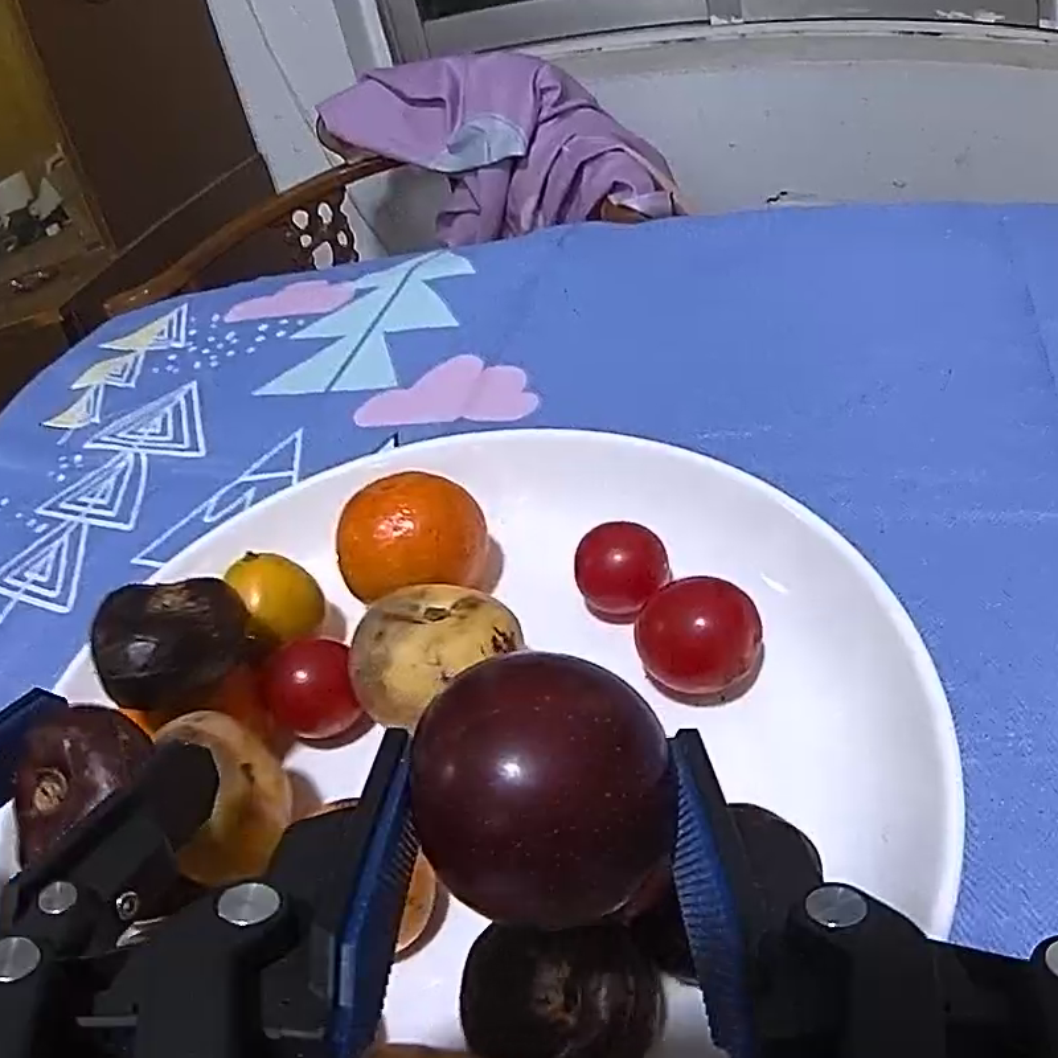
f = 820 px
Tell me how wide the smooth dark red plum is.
Just about 0.036 meters.
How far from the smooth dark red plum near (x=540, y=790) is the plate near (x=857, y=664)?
About 0.121 meters apart.
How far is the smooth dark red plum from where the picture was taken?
Roughly 0.098 meters from the viewpoint.
